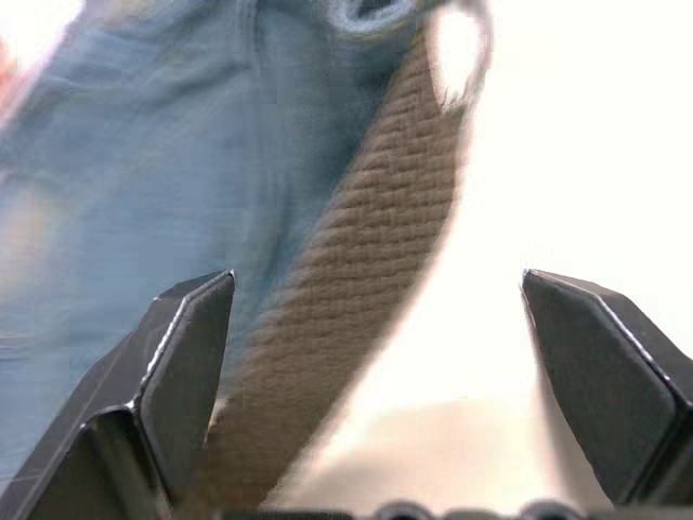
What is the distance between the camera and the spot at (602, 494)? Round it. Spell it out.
Seven centimetres.
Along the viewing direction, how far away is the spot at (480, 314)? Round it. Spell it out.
Ten centimetres.
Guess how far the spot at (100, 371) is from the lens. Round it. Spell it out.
Seven centimetres.
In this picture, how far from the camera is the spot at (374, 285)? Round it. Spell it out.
Ten centimetres.
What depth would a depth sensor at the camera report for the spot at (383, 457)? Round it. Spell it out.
Ten centimetres.
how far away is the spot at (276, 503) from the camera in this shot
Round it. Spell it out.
Nine centimetres.
